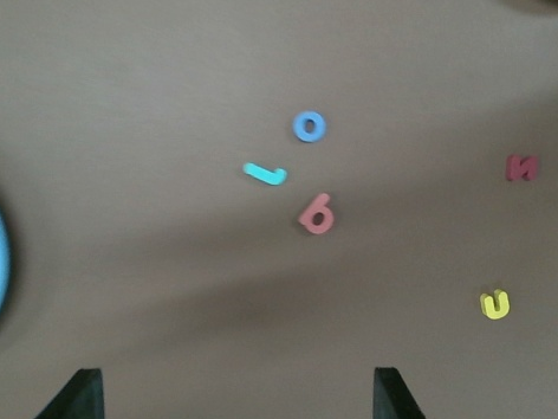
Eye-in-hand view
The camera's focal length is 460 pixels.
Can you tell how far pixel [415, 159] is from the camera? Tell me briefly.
That's 39.6 centimetres.

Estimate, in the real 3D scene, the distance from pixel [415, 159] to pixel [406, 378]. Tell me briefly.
It's about 19.9 centimetres.

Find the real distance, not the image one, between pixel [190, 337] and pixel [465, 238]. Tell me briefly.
~25.6 centimetres

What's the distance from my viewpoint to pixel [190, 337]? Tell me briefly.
Somewhere near 38.5 centimetres.

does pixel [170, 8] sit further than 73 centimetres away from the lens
no

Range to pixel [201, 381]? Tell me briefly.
Looks like 39.1 centimetres.

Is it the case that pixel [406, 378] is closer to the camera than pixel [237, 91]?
no

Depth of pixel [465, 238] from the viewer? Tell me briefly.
That's 41.4 centimetres.

